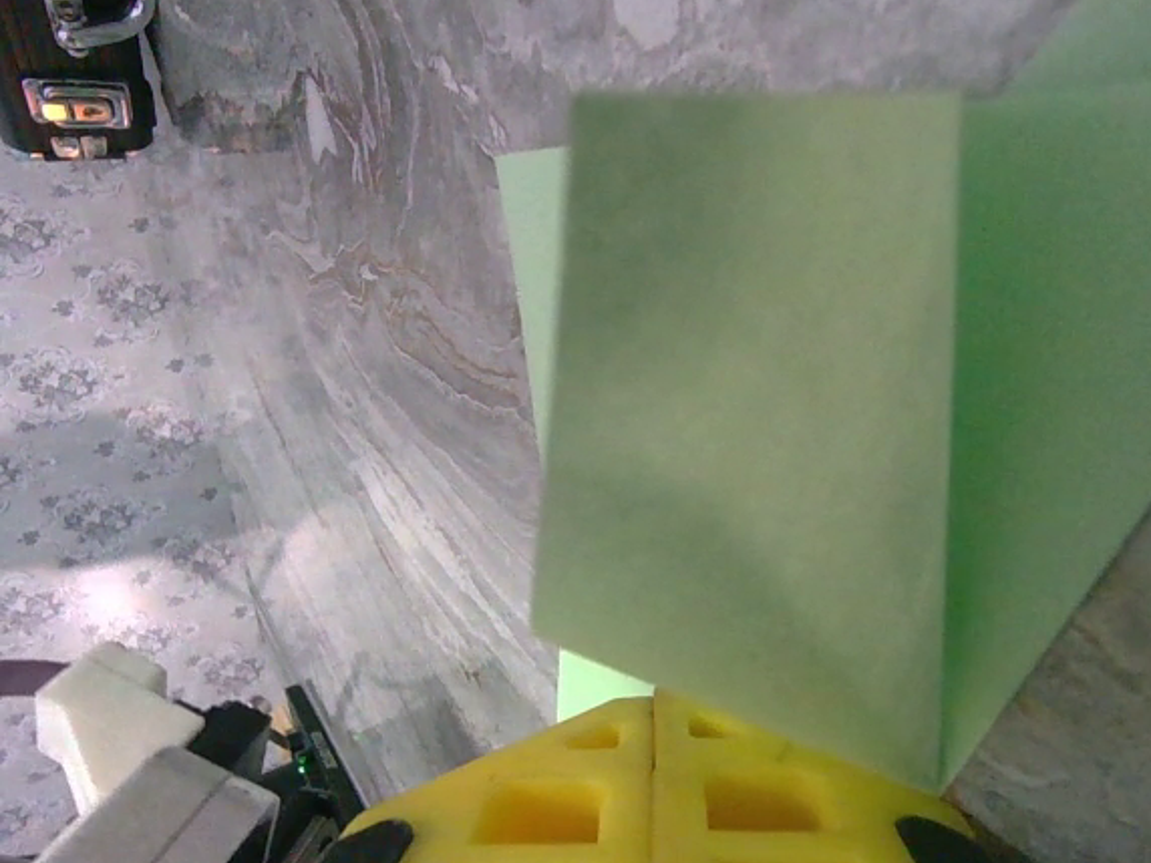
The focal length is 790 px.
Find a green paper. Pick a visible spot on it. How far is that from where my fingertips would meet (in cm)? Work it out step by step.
Where the fingertips would meet: pixel (655, 732), depth ≈ 9.3 cm
Green paper: pixel (739, 550), depth ≈ 7.2 cm
Forward = object depth − fingertip depth = 7.2 − 9.3 = -2.1 cm
Right of the fingertips ≈ 0.7 cm
Down from the fingertips ≈ -2.5 cm
Distance = √(forward² + right² + down²) = √((-2.1)² + 0.7² + (-2.5)²) = 3.3 cm
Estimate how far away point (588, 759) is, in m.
0.07
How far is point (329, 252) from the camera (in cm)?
19.2
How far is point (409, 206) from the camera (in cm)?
13.8
